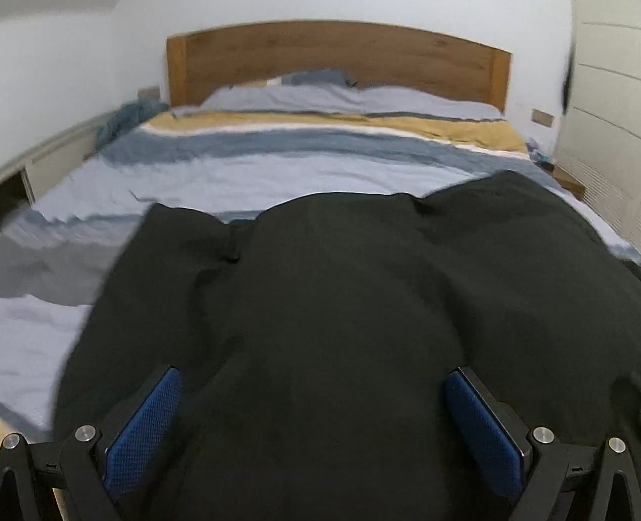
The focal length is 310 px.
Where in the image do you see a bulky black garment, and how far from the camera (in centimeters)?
[333, 316], 12.8 centimeters

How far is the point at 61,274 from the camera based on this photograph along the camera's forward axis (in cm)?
35.6

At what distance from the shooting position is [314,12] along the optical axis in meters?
1.178

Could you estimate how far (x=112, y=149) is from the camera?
80.6cm

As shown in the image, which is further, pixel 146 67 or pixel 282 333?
pixel 146 67

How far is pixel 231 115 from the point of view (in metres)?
1.156

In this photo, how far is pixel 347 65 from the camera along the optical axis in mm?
1325

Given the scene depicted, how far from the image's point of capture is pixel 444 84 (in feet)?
4.316

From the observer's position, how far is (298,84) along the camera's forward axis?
1294 mm

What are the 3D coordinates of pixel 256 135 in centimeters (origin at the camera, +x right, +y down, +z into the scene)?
(-20.4, -40.8, 94.0)

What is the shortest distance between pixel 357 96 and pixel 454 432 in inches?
54.30

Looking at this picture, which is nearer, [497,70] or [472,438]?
[472,438]

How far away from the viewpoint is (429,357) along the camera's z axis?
115 millimetres

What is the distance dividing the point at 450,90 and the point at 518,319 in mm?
1624

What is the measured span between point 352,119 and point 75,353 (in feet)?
3.975

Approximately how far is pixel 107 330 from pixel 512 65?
193.3 cm

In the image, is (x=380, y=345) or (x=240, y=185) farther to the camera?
(x=240, y=185)

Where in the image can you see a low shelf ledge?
(5, 176)

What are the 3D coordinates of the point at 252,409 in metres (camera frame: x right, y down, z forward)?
(-0.024, 0.053, 0.100)

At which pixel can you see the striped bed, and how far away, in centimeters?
(217, 171), 67.5 centimeters
